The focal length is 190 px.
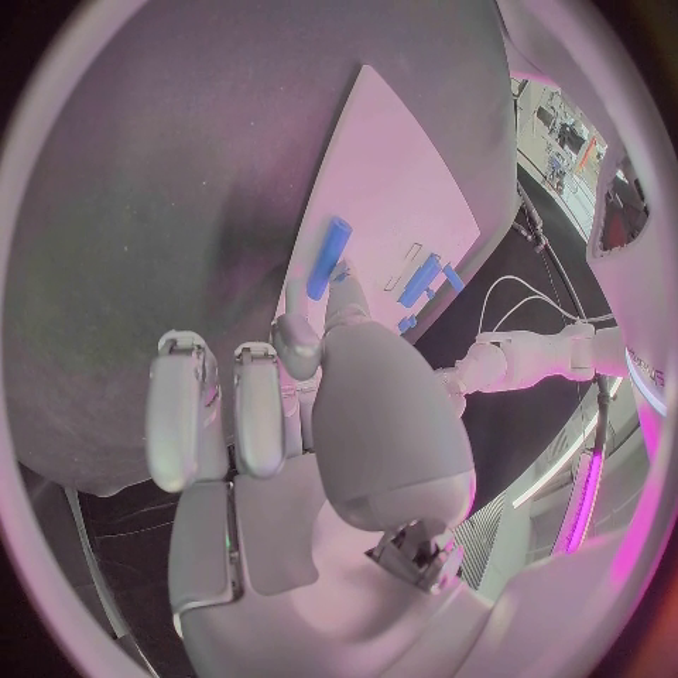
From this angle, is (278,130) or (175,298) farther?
(175,298)

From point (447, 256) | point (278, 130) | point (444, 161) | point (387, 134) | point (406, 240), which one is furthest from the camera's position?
point (447, 256)

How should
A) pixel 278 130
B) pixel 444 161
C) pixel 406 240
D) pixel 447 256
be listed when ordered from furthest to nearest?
pixel 447 256 > pixel 406 240 > pixel 444 161 > pixel 278 130

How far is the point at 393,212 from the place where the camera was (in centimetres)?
13.4

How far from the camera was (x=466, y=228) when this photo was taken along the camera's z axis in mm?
237

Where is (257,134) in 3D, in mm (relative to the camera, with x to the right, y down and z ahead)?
(-32, -70, 60)

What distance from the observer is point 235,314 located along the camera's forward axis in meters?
0.127

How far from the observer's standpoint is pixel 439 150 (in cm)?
10.9

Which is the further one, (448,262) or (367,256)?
(448,262)

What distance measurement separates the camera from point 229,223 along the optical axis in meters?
0.082

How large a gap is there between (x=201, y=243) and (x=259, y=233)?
3.2 centimetres

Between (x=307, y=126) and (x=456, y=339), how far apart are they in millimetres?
881

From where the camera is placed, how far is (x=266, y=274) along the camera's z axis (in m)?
0.121

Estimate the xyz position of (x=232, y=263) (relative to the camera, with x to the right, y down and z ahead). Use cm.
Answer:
(-5.8, -3.5, 9.9)

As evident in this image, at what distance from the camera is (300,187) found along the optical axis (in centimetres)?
9.1

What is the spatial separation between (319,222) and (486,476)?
1312 mm

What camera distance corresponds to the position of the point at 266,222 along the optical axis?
95 millimetres

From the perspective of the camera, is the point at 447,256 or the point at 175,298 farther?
the point at 447,256

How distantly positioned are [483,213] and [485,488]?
47.57 inches

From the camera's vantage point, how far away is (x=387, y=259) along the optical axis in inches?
6.85

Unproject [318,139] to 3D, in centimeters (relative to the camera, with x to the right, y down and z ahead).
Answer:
(-0.7, -8.0, 7.6)

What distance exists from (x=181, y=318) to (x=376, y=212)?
0.145m

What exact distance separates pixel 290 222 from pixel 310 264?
0.030 metres
